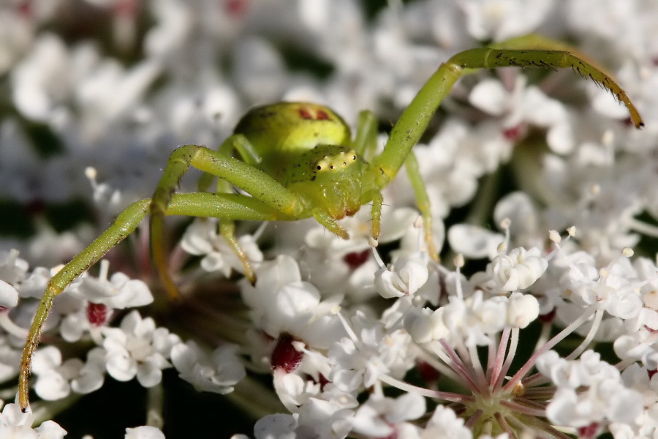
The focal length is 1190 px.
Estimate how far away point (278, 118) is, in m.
0.04
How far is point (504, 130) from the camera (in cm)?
4.0
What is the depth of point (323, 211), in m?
0.03
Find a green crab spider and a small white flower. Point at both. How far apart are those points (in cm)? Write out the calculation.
Green crab spider: pixel (303, 167), depth ≈ 3.5 cm
Small white flower: pixel (218, 248), depth ≈ 3.6 cm
Gap in the image plane ≈ 0.4 cm
Depth gap = 3.6 − 3.5 = 0.1 cm
Straight-line distance = √(gap in the image plane² + depth gap²) = √(0.4² + 0.1²) = 0.4 cm
